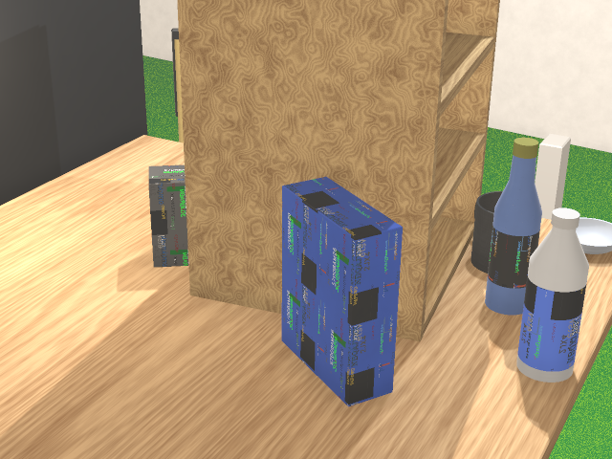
| camera range to the bottle located at (x=514, y=232) | 1.23 metres |
| the bowl located at (x=595, y=235) observed depth | 1.49 metres |
| proximity winner point (x=479, y=135) vs the box located at (x=340, y=288) | The box located at (x=340, y=288) |
| point (x=547, y=177) distance to camera | 2.77 metres |
| 3D dist the box located at (x=340, y=288) to point (x=275, y=264) | 0.21 metres |
